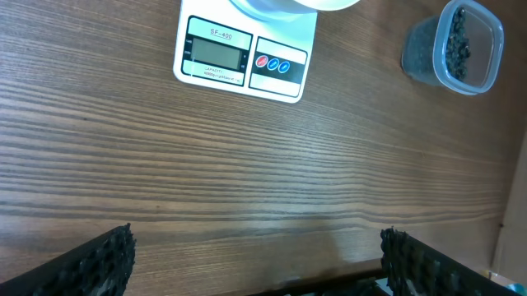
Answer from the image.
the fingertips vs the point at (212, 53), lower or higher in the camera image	Lower
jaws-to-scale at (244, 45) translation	Left: 0.020 metres; up: 0.047 metres; forward: 0.226 metres
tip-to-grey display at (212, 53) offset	Left: 0.051 metres; up: 0.040 metres; forward: 0.210 metres
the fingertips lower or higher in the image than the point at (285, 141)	Lower
